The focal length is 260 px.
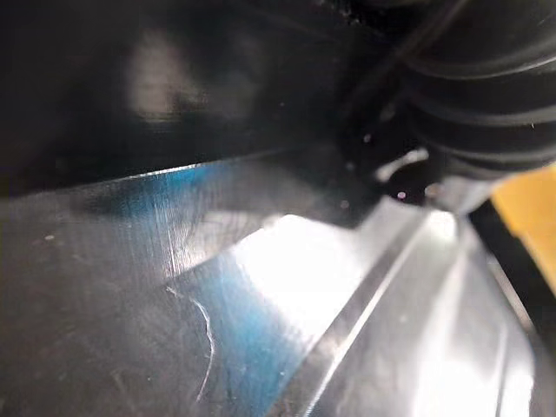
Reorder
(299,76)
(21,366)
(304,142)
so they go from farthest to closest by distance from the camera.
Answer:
(304,142), (299,76), (21,366)

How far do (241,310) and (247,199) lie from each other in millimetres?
35

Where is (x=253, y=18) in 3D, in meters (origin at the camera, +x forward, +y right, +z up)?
(0.048, -0.006, 0.036)

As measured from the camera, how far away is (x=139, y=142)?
6.1cm

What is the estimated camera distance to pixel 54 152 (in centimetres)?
5.3

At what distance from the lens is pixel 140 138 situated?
6.0 cm

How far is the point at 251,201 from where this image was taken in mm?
88

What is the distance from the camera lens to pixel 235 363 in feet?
0.220

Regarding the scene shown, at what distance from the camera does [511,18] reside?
5.0 centimetres

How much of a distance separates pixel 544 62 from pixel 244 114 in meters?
0.068

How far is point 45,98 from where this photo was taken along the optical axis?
0.044 m

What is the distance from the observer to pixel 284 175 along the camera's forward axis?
0.101 m

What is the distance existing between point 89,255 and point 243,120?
49 mm

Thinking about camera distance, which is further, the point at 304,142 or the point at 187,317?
the point at 304,142

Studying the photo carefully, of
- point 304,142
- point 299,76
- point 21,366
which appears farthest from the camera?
point 304,142

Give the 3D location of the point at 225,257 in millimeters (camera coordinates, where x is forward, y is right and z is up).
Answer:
(77, -17, -12)

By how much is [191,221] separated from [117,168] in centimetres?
2.2

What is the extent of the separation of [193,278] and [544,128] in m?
0.087

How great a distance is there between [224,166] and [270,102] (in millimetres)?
26

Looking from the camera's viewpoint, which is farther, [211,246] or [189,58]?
[211,246]

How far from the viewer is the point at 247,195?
0.287 ft

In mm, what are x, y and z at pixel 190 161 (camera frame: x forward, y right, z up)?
(76, -27, 16)

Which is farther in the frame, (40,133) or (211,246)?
(211,246)
